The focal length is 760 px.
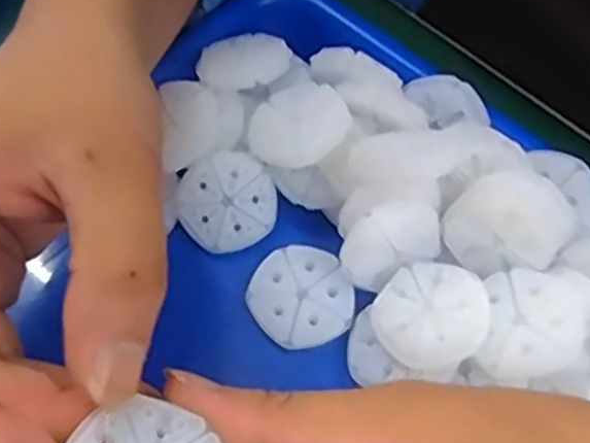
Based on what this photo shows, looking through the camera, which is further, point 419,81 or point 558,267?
point 419,81

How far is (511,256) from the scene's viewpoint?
0.903 ft

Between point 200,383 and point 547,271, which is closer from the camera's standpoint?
point 200,383

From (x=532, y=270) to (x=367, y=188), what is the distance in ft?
0.203

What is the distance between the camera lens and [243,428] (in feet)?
0.592

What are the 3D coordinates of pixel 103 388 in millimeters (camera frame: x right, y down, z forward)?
(-42, 37, 167)

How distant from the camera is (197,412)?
0.593 feet

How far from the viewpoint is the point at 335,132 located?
28.2 centimetres

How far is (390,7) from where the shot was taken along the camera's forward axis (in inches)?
14.71

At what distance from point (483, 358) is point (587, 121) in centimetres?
15.4

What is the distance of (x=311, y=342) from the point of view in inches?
10.91

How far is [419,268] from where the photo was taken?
273 mm

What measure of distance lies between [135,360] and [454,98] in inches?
7.15

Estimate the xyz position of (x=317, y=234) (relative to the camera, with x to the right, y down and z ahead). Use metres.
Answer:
(0.008, 0.005, 0.298)

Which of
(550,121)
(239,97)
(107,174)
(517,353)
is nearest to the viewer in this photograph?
(107,174)

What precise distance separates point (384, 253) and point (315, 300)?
3.1cm

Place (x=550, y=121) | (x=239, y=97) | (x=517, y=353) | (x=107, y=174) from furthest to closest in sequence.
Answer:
1. (x=550, y=121)
2. (x=239, y=97)
3. (x=517, y=353)
4. (x=107, y=174)

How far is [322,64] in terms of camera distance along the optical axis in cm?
30.6

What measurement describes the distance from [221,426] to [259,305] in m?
0.102

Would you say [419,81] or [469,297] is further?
[419,81]

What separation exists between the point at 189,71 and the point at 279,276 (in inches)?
3.70

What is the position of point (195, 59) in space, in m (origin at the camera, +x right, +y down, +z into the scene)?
(-0.042, -0.068, 0.313)

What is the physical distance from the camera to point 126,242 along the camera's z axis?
17.2 centimetres
